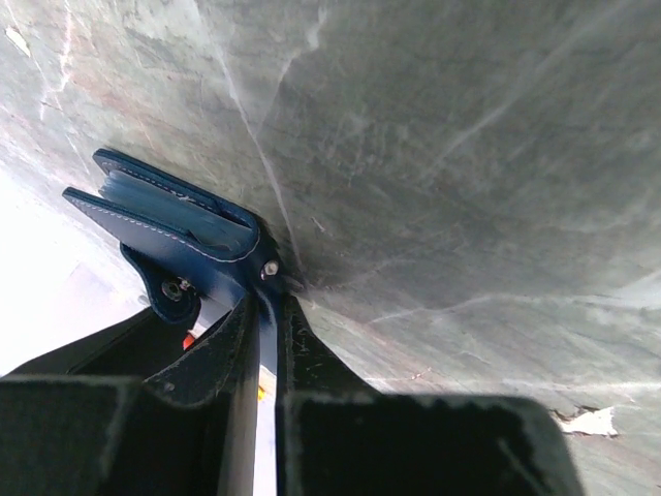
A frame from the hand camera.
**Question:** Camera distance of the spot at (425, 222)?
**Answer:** 8.1 cm.

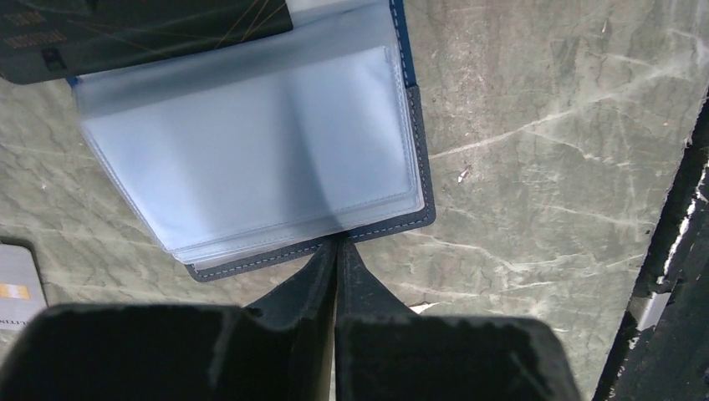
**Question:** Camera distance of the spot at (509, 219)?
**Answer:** 15.3 cm.

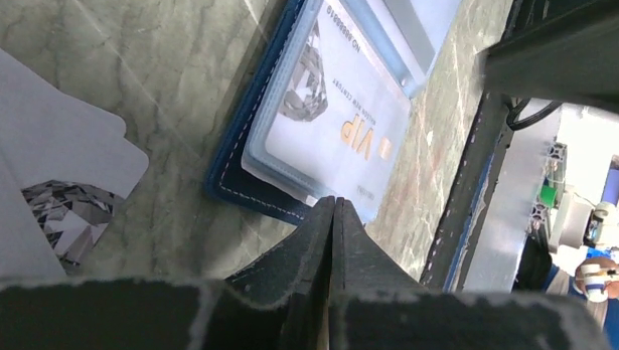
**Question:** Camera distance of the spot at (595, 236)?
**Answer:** 95.8 cm.

